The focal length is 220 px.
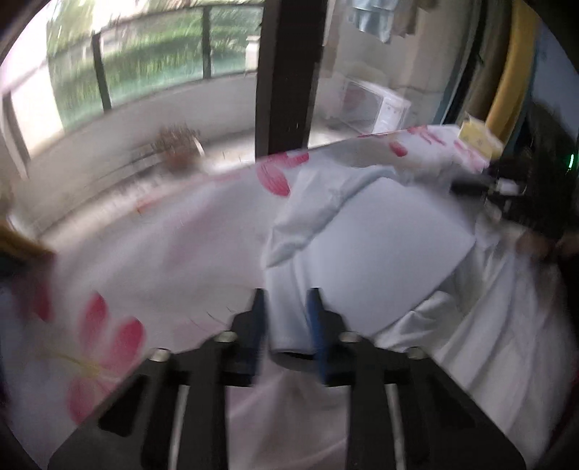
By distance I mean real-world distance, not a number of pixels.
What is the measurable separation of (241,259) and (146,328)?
0.261 ft

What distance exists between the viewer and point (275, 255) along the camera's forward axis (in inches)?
5.86

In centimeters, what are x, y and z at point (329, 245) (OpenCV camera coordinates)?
(2.8, 0.5, 14.9)

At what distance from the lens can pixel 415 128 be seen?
1.116 feet

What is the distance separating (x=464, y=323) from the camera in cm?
11.8

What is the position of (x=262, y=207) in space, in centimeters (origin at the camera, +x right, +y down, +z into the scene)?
(-2.1, -2.5, 17.8)

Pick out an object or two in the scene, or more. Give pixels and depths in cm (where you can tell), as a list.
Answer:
- white appliance (376, 105): 162.0 cm
- pale white garment (380, 246): 14.4 cm
- dark pillar (286, 72): 21.0 cm
- yellow box (478, 136)
- flower-printed sheet (145, 260): 13.5 cm

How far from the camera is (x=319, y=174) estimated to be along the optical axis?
20.4 cm

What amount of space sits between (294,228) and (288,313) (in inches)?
2.47

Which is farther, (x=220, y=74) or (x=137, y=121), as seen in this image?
(x=220, y=74)

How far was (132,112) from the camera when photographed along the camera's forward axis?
3.223 feet

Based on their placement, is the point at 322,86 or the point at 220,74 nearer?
the point at 220,74

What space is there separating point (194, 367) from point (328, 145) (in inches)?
10.05

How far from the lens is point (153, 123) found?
3.702 ft

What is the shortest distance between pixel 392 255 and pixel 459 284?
0.068 meters

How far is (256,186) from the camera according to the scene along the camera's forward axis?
0.192 meters

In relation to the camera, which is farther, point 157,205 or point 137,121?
point 137,121

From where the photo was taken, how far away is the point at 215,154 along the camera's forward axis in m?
1.452
